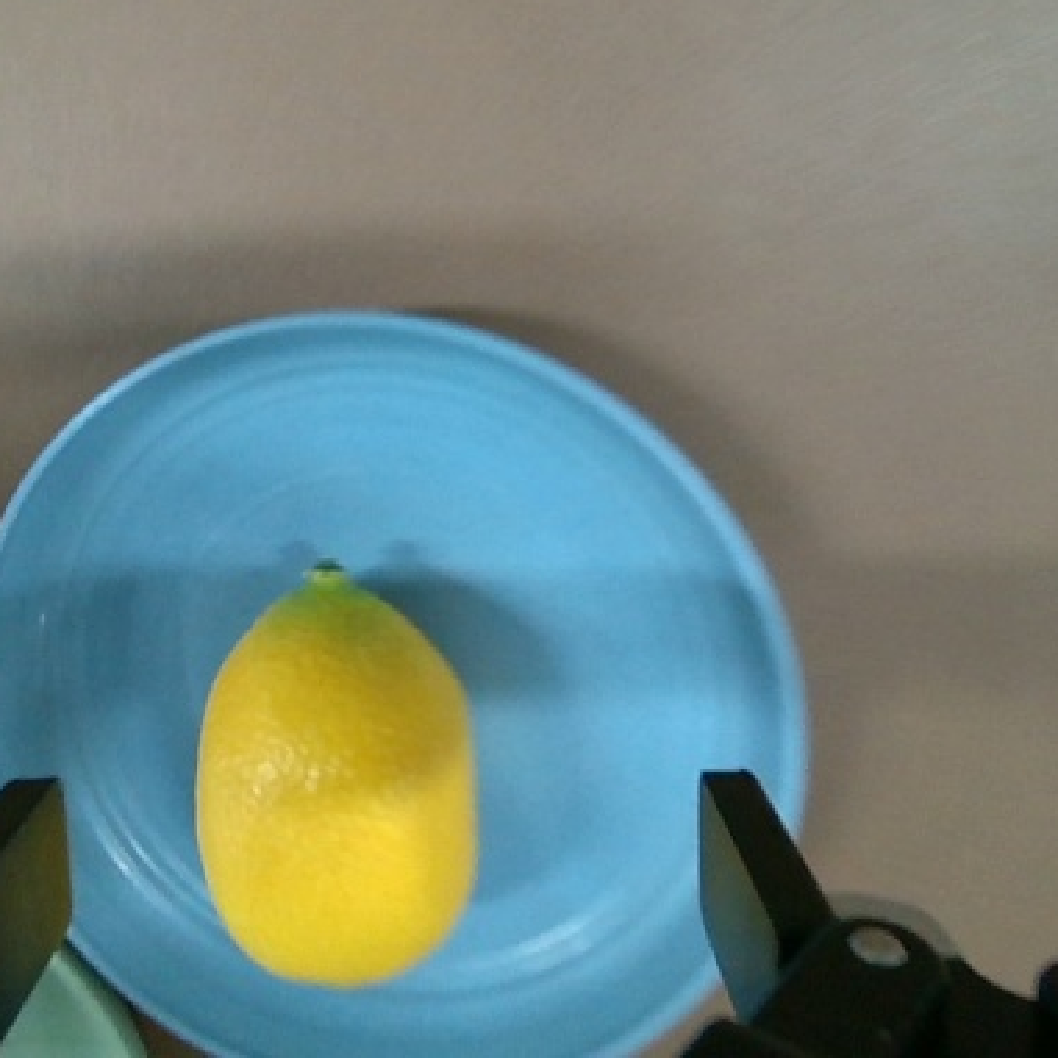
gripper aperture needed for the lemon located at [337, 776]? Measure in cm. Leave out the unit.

6.0

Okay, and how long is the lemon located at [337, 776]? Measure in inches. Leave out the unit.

3.5

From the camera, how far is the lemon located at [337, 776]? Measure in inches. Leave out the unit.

8.6

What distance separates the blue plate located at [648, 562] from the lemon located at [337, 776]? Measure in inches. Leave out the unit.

3.4

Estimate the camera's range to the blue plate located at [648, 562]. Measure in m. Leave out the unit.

0.252

